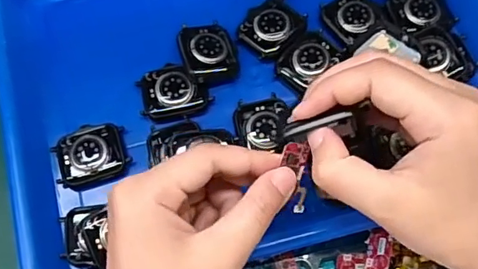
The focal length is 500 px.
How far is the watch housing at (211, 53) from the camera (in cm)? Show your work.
Endpoints: (180, 52), (237, 52)
Physical size ≈ 3.8 cm
Apparent size = 237 − 180 = 57 px
Distance = focal length × physical size ÷ apparent size = 500 × 3.8 ÷ 57 = 33.3 cm
